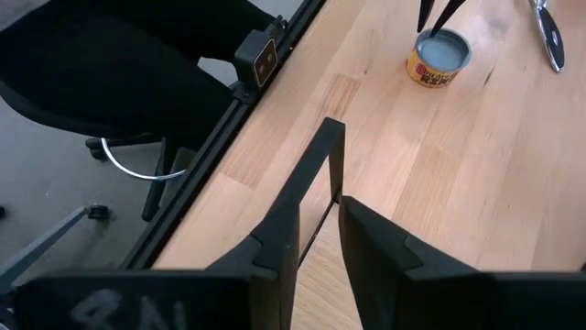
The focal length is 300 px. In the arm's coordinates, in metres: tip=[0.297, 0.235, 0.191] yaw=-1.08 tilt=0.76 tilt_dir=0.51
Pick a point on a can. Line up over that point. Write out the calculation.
Can: pixel (442, 51)
Going straight down, the gripper lands at: (307, 256)
Offset right in the picture ≈ 0.162 m
Offset up in the picture ≈ 0.231 m
Picture right, in the arm's axes = (cos(yaw), sin(yaw)) = (cos(-1.08), sin(-1.08)) = (0.471, -0.882)
Picture up, in the arm's axes = (-sin(yaw), cos(yaw)) = (0.882, 0.471)
Move = offset right × picture right + offset up × picture up = 0.162 × (0.471, -0.882) + 0.231 × (0.882, 0.471) = (0.280, -0.034) m
Goal = tip + move = (0.297, 0.235) + (0.280, -0.034) = (0.577, 0.201) m
Distance to move = √(0.280² + (-0.034)²) = 0.282 m
Lined up before moving (within 0.02 m)? 0.282 ≥ 0.02, so no
